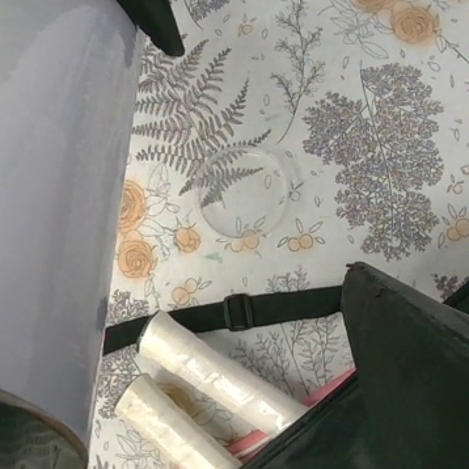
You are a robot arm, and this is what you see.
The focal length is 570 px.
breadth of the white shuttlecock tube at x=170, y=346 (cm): 2.4
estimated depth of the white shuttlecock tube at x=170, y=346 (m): 0.342
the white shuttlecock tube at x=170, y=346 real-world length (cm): 9.9
